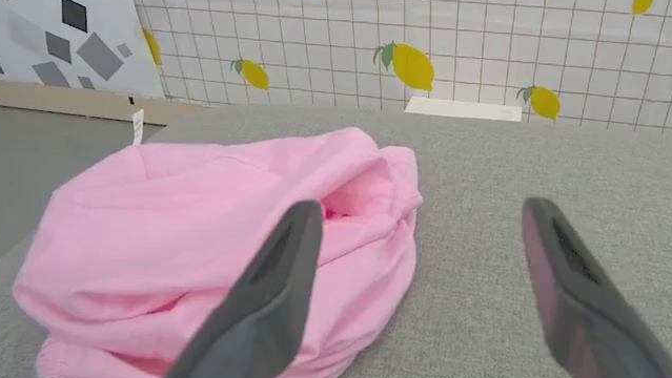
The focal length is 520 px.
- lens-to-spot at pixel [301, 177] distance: 270 millimeters
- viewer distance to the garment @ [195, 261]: 236 millimeters
